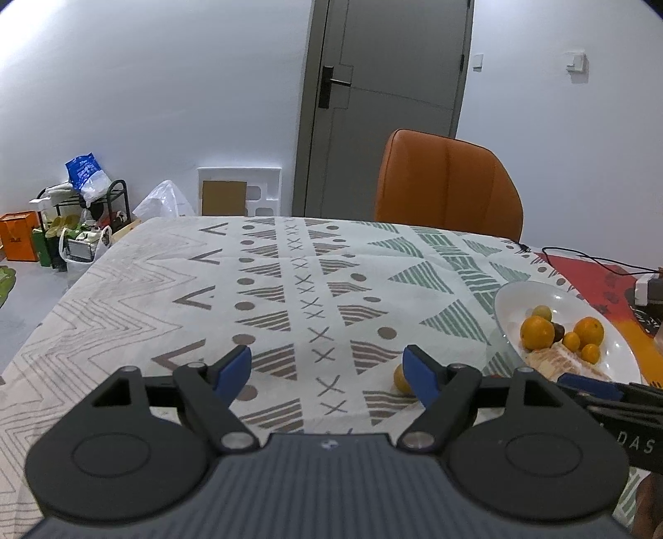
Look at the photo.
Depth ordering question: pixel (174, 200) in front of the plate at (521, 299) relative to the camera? no
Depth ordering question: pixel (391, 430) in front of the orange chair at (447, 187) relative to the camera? yes
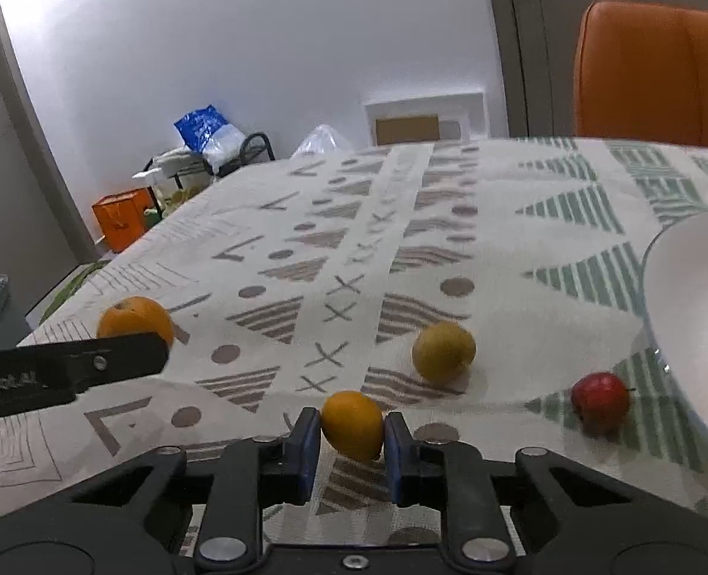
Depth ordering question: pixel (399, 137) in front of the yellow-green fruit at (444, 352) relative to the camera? no
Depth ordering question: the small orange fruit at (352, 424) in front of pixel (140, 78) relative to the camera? yes
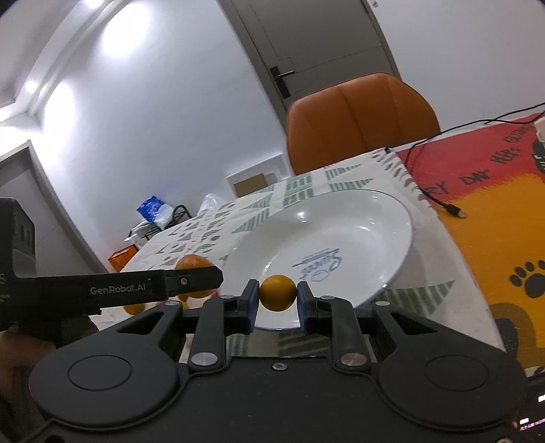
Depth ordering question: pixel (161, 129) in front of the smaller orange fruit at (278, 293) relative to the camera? no
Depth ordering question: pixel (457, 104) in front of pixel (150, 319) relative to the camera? no
